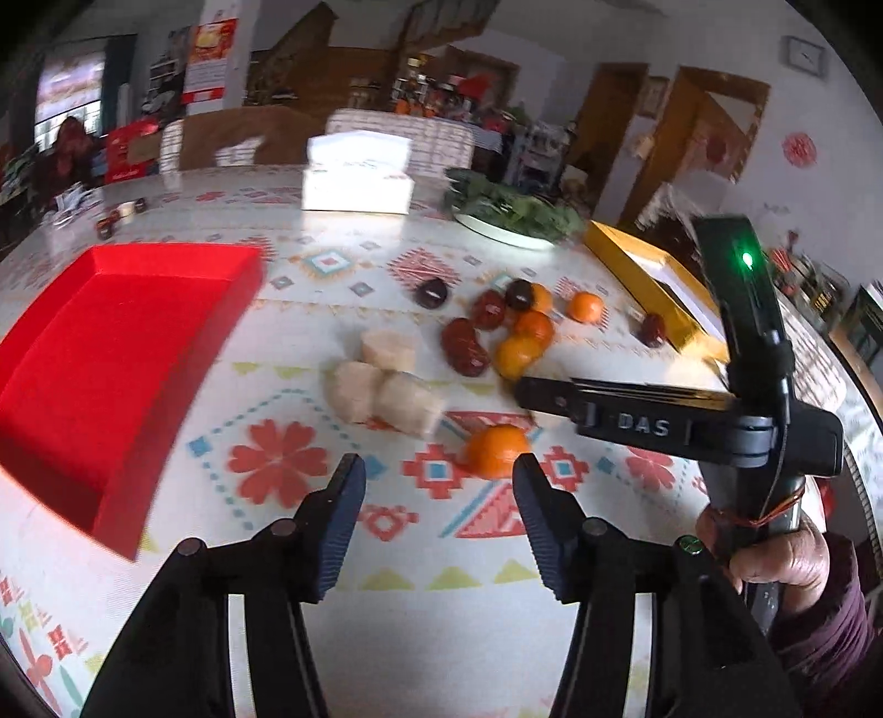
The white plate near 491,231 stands 1.7 centimeters high.
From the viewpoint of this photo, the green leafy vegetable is 43.7 centimeters away.
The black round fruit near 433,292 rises 2.2 centimeters from the table.
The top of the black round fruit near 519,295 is 4.2 centimeters above the table.
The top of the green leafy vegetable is 5.8 centimeters above the table.
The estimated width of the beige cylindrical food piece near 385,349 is 3.1 centimeters.
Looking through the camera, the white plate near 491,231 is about 40.9 centimeters away.
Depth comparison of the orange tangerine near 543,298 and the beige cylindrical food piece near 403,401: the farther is the orange tangerine.
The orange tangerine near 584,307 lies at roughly 30.0 centimeters from the camera.
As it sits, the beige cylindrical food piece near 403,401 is 2.6 centimeters tall.
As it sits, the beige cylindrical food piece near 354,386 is 1.9 centimeters tall.
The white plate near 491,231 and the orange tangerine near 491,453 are 33.5 centimeters apart.
